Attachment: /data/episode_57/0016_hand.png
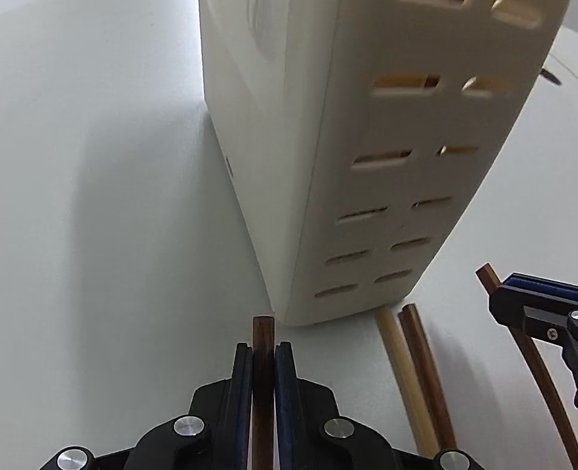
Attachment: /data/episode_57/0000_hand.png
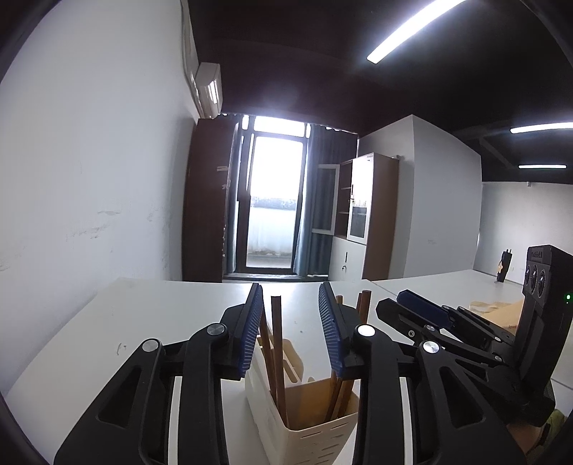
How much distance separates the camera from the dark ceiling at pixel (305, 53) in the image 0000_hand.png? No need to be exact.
162 cm
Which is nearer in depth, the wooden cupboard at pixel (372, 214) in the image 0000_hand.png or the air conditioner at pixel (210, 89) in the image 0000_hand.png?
the air conditioner
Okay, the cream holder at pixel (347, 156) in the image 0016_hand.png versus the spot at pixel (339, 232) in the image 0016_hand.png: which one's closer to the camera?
the cream holder at pixel (347, 156) in the image 0016_hand.png
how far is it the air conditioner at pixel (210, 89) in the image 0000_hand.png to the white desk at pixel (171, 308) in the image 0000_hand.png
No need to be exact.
192 cm
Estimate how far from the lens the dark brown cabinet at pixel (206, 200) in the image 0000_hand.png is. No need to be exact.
194 cm
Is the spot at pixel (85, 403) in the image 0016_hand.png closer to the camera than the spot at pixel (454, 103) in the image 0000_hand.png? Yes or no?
yes
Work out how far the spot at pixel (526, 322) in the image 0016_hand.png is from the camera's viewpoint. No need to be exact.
12 cm
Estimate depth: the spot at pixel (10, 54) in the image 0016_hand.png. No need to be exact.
36 cm
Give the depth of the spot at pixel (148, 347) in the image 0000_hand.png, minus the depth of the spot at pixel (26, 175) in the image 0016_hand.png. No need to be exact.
-15 cm
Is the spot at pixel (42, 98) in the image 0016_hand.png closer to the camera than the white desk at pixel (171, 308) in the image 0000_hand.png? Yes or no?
yes
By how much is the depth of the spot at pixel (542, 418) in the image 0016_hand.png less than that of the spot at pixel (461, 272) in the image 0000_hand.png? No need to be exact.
105 cm
